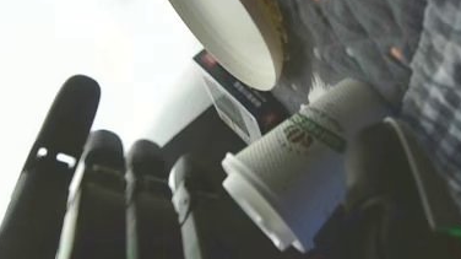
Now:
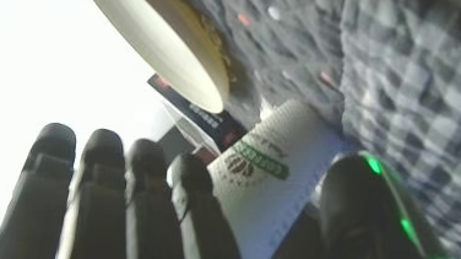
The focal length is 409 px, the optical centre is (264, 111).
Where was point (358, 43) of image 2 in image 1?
[444, 16]
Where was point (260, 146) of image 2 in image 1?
[319, 119]
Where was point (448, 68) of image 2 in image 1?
out of view
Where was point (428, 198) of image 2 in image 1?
out of view
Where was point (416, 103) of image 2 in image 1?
out of view
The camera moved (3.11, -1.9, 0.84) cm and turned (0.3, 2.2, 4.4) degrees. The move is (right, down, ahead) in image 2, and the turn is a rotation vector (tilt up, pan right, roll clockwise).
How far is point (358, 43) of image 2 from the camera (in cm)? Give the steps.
In image 1: (444, 16)
Lens distortion: small
Without the rotation = (444, 16) rotated by (-0.3, -2.2, -4.4) degrees = (418, 7)
Parallax in x = 418 - 358 = 60 px
Pixels from centre = 418 - 264 = 154 px
Depth = (focal length * move right - pixels from centre * move ahead) / parallax = (409 * 3.11 - 154 * 0.84) / 60 = (1271.99 - 129.36) / 60 = 1142.63 / 60 = 19.0 cm
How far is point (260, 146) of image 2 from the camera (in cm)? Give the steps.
In image 1: (319, 119)
Lens distortion: small
Without the rotation = (319, 119) rotated by (-0.3, -2.2, -4.4) degrees = (304, 117)
Parallax in x = 304 - 260 = 44 px
Pixels from centre = 304 - 264 = 40 px
Depth = (focal length * move right - pixels from centre * move ahead) / parallax = (409 * 3.11 - 40 * 0.84) / 44 = (1271.99 - 33.6) / 44 = 1238.39 / 44 = 28.1 cm
